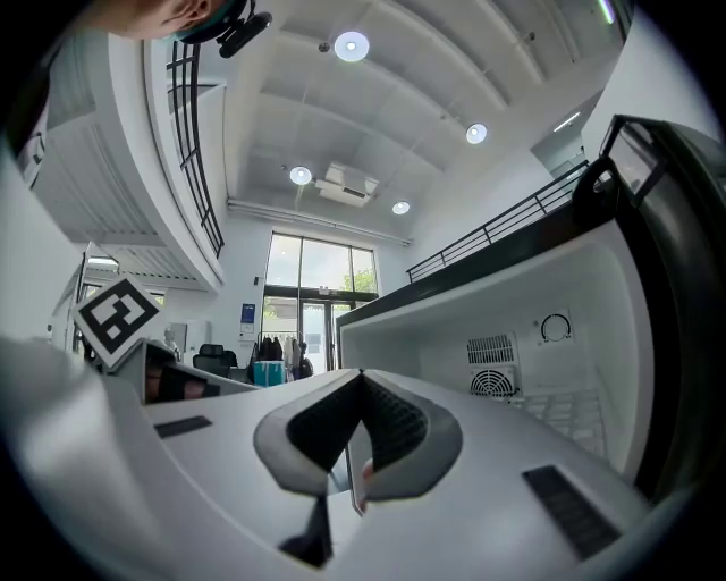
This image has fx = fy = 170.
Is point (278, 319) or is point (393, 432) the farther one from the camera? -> In this photo, of point (278, 319) and point (393, 432), the more distant one is point (278, 319).
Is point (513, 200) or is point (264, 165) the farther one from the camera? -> In this photo, of point (513, 200) and point (264, 165), the more distant one is point (264, 165).
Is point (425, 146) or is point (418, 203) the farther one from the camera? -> In this photo, of point (425, 146) and point (418, 203), the more distant one is point (418, 203).
